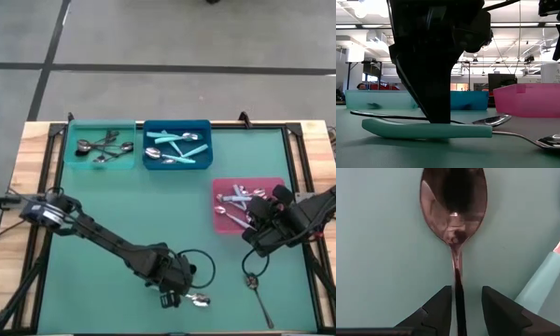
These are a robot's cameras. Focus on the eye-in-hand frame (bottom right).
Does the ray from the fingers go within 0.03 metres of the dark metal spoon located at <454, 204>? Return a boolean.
False
